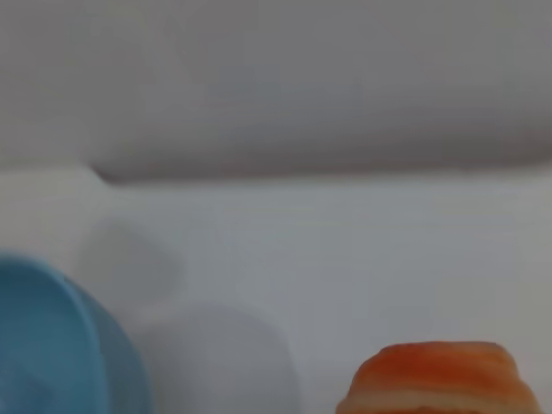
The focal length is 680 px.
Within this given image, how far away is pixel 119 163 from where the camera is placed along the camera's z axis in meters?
0.549

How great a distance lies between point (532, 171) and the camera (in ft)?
1.307

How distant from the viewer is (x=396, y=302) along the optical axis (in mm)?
373

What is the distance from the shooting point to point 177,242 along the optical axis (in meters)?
0.472

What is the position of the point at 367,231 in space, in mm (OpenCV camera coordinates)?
(55, 15, 412)

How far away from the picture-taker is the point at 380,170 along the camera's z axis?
0.459m

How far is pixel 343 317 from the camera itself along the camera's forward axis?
14.96 inches

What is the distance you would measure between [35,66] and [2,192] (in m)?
0.162

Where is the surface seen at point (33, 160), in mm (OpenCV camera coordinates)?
(-206, -40, 586)

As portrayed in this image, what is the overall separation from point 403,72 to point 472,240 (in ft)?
0.338

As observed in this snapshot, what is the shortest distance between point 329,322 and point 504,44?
0.176 metres

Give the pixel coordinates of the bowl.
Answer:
(27, 371)

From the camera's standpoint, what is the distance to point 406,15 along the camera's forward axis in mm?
357

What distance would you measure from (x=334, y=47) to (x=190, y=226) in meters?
0.166

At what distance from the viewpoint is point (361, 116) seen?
428mm
